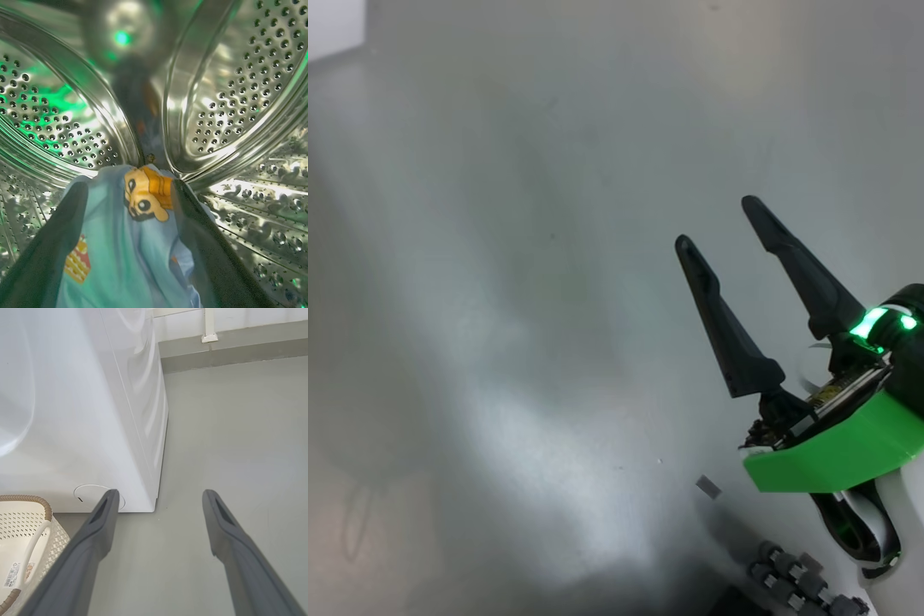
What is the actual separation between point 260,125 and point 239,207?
106mm

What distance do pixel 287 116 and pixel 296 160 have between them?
0.054 meters

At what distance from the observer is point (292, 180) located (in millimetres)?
247

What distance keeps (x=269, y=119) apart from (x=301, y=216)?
0.116 meters

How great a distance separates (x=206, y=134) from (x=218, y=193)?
87 millimetres

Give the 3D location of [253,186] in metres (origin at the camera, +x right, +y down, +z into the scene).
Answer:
(0.125, 0.042, 0.277)

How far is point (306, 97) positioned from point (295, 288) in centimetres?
19.9

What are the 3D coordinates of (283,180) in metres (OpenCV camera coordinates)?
(0.148, 0.030, 0.255)

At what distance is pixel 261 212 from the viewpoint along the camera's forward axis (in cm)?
25.7

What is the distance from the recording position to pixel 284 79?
251mm

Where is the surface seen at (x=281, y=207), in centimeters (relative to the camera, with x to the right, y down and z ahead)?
(14.0, 5.9, 24.4)

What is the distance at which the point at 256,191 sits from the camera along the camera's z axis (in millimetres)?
272

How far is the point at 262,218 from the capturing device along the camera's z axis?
0.253 m

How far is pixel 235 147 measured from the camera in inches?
11.58

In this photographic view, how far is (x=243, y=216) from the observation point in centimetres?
27.0

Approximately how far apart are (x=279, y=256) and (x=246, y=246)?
34 mm

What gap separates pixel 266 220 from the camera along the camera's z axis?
0.817ft

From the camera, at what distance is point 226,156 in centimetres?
30.2
